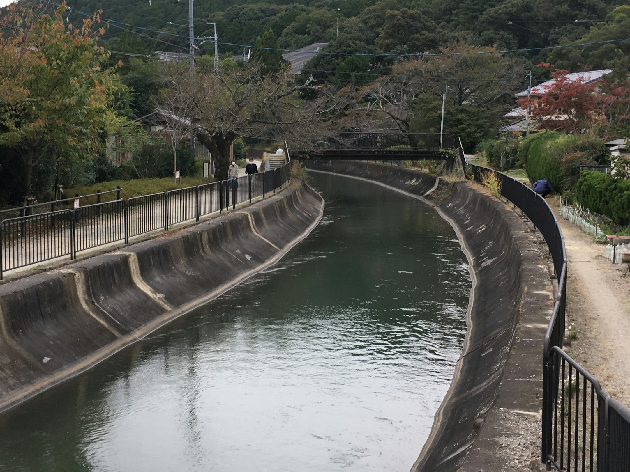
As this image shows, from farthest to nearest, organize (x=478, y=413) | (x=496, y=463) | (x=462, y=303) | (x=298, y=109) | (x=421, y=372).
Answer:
(x=298, y=109), (x=462, y=303), (x=421, y=372), (x=478, y=413), (x=496, y=463)

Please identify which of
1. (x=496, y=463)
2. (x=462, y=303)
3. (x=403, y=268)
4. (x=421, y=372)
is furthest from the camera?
(x=403, y=268)

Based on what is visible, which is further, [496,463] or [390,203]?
[390,203]

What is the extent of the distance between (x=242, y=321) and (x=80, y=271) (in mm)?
4173

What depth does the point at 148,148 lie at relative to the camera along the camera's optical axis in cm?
3608

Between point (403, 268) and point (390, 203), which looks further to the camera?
point (390, 203)

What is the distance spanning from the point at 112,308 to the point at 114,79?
19448 millimetres

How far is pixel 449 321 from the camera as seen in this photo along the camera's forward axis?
19.0 meters

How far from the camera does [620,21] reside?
70.1 m

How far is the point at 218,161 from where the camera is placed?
3744 cm

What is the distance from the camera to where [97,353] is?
14584mm

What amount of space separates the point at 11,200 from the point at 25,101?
12.3 feet

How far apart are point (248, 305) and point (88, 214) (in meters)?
4.42

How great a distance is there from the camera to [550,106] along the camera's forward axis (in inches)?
1774

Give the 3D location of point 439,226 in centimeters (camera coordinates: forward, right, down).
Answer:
(3702, 555, -44)

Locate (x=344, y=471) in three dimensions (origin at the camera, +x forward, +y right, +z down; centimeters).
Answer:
(1033, 35, 291)

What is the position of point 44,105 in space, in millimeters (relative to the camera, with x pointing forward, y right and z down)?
(20317, -6792, -3269)

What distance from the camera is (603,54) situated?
6774cm

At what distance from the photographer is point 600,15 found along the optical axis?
79313 mm

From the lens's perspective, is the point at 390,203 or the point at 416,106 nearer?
the point at 390,203

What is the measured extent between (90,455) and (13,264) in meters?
5.58

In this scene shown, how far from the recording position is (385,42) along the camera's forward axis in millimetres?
78921

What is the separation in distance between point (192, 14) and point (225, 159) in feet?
48.4
